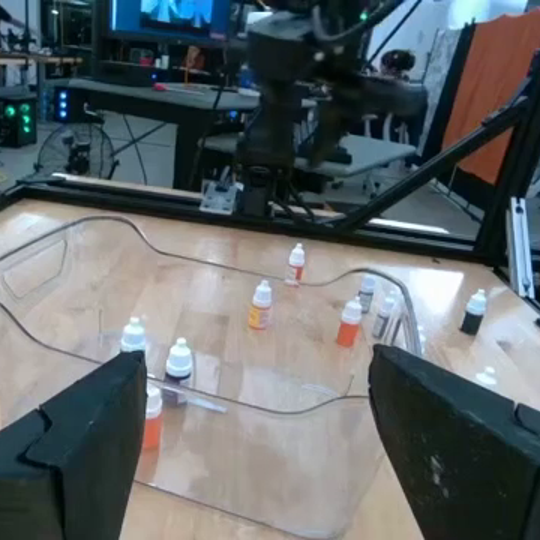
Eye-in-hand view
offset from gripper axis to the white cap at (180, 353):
Left 3 cm, down 12 cm.
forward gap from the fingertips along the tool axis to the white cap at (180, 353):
22 cm.
